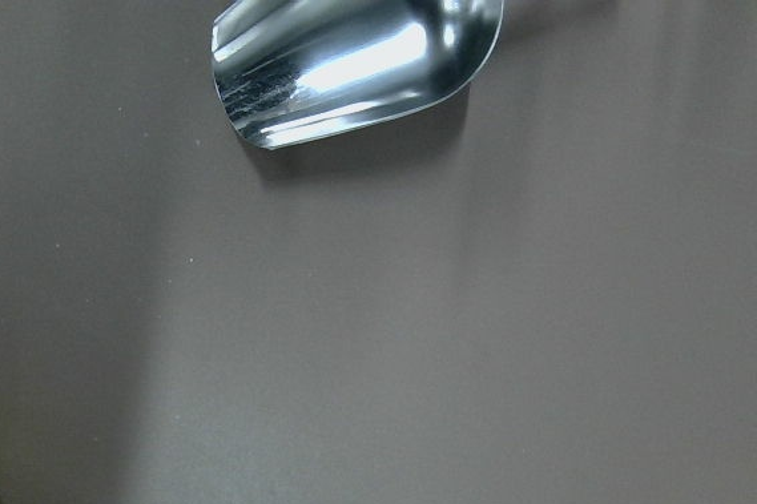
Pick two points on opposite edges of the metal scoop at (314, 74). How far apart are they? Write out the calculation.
Actual size ≈ 13.0 cm
Edge pixels: (214, 74), (472, 74)
Apparent size = 472 − 214 = 258 px
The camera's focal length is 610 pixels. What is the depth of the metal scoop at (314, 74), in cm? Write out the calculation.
Distance from the camera = focal length × actual size ÷ apparent size = 610 × 13.0 ÷ 258 = 30.7 cm
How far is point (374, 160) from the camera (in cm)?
33.9
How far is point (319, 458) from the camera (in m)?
0.351
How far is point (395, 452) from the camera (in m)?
0.354
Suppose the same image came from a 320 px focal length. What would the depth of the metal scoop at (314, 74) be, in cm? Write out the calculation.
Distance from the camera = focal length × actual size ÷ apparent size = 320 × 13.0 ÷ 258 = 16.1 cm
